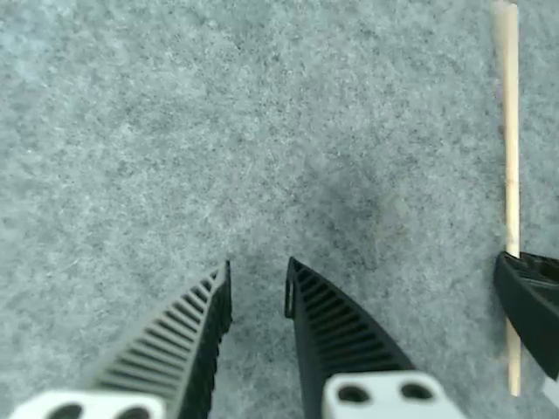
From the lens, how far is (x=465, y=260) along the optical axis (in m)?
0.163

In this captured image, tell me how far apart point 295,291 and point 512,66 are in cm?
13.6

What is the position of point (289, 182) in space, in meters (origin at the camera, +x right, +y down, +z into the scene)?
(0.007, -0.009, 0.151)

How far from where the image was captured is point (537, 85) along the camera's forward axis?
0.174m

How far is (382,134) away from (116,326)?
12.1cm

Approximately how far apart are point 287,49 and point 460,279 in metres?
0.115

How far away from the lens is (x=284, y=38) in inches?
6.04

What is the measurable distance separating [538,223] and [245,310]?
0.132 m

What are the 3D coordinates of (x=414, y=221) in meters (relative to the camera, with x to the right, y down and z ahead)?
(0.058, 0.007, 0.159)

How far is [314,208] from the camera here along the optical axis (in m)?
0.152

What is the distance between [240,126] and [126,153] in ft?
0.137

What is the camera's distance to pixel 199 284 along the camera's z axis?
111 mm

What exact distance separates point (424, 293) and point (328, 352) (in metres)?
0.082

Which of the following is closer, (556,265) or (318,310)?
(318,310)

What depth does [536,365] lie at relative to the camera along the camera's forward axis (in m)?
0.168

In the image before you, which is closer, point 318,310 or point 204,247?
point 318,310

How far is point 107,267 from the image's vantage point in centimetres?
13.4

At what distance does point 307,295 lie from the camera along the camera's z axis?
0.113 metres

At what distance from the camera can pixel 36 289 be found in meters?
0.129

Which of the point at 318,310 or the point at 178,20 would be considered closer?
the point at 318,310

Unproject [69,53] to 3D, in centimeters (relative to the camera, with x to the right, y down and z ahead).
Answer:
(-6.8, -5.1, 13.6)
